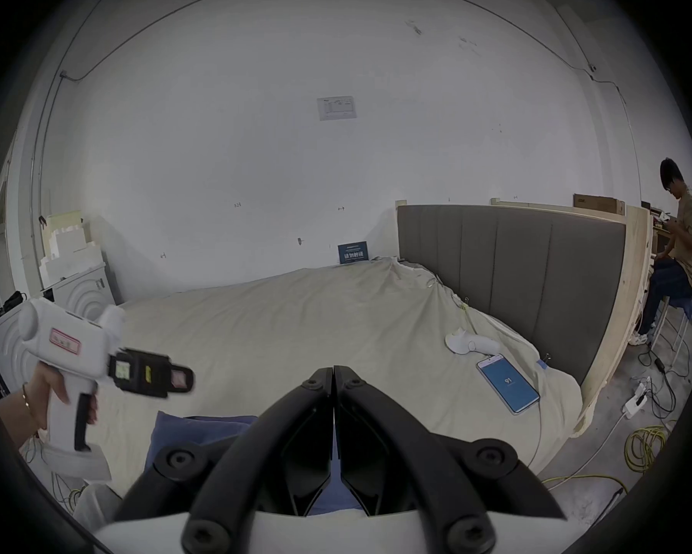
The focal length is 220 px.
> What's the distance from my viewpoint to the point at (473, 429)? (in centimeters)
26.0 cm
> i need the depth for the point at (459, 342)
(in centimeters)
44.1 cm
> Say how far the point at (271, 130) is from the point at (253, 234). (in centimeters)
64.0 cm
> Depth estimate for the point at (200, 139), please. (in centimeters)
97.8 cm
